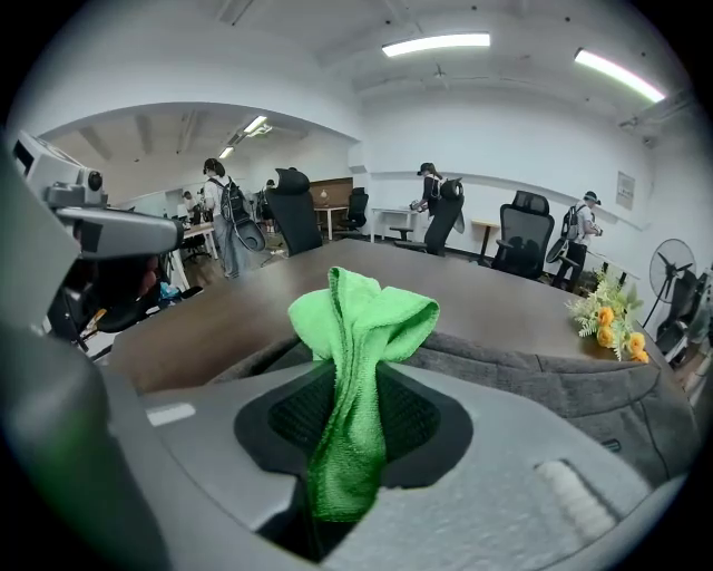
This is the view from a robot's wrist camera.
Tell me which of point (294, 199) and point (432, 245) is more distant from the lens.
(1) point (294, 199)
(2) point (432, 245)
Answer: (2) point (432, 245)
Which object has the greater depth, point (505, 223) or point (409, 213)?
(1) point (505, 223)
(2) point (409, 213)
Answer: (2) point (409, 213)
Quick one: how much further out is point (247, 291) than point (364, 331)?
(1) 23cm
(2) 16cm
(3) 34cm
(4) 51cm
Answer: (1) 23cm
Please report the distance between the lens and point (375, 194).
(1) 584cm
(2) 332cm
Answer: (2) 332cm
How far apart, point to point, are point (432, 245) and point (294, 199)?
(1) 115cm
(2) 237cm
(3) 490cm
Answer: (1) 115cm
